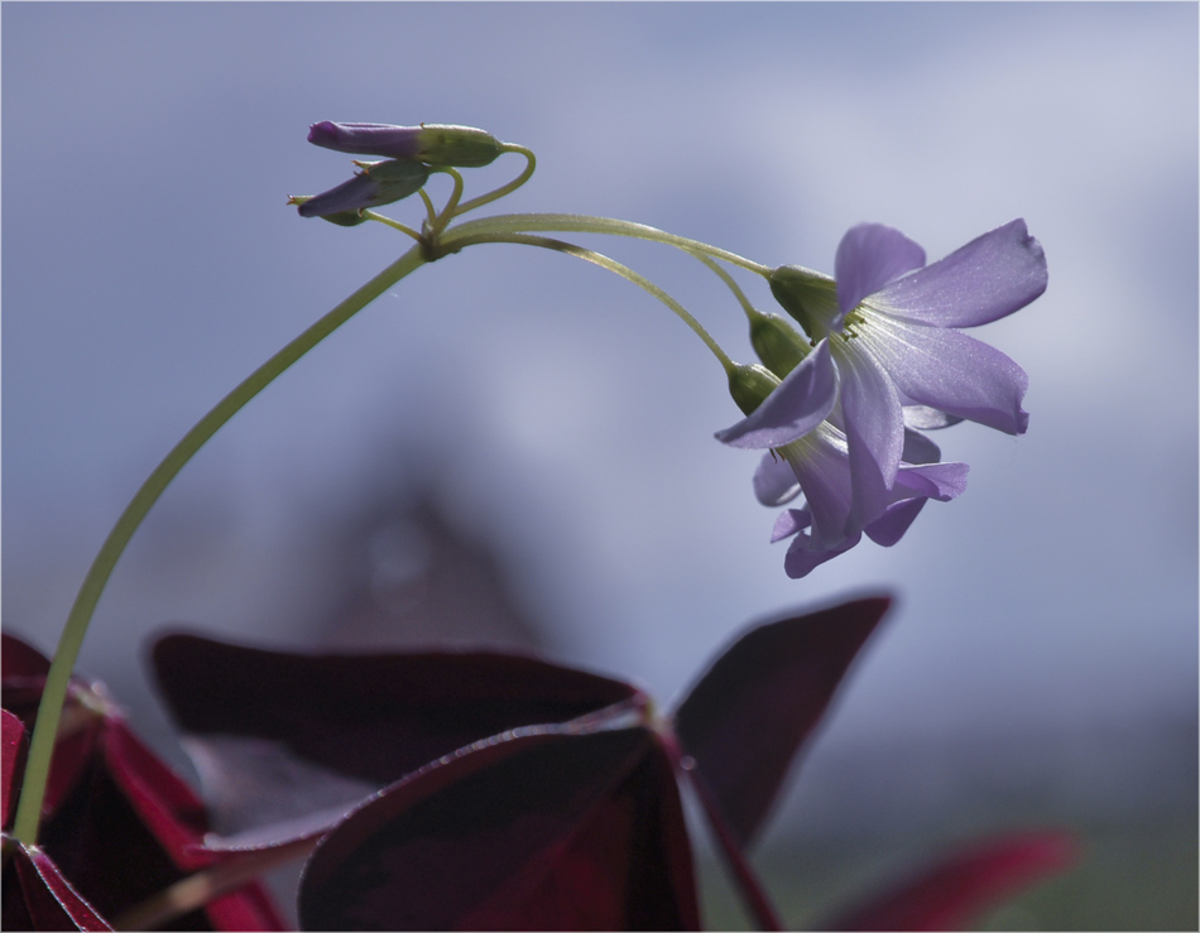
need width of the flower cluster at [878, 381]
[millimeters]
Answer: 32 millimetres
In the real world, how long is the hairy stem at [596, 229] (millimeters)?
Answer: 25 millimetres
